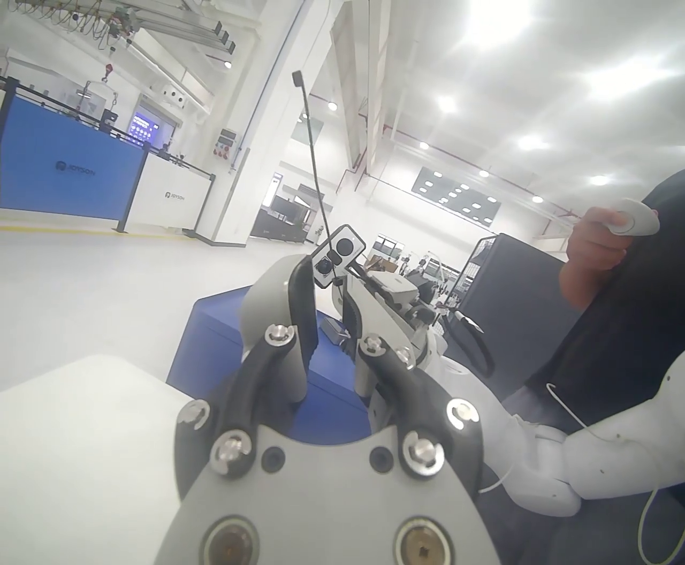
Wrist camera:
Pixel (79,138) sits 2.258 meters from the camera.
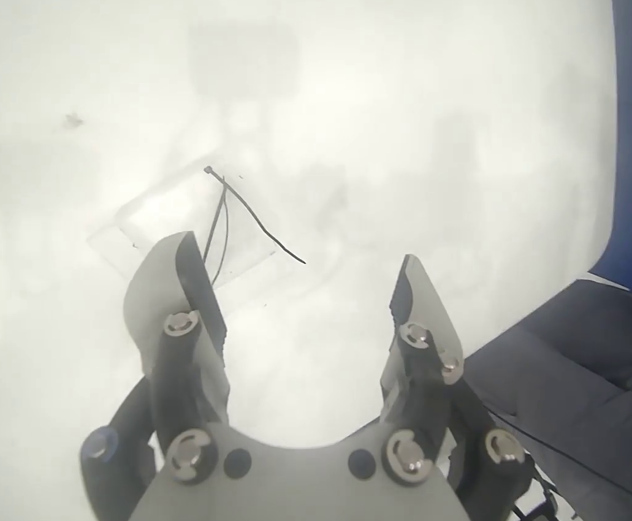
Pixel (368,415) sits 0.364 meters from the camera.
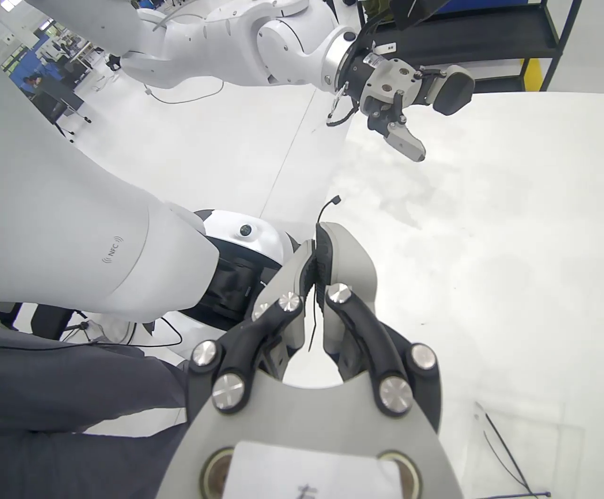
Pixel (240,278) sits 0.882 meters from the camera.
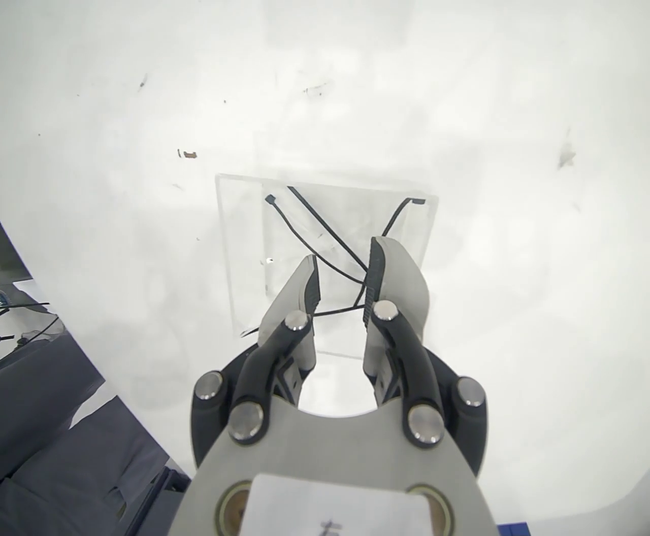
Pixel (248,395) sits 0.064 meters from the camera.
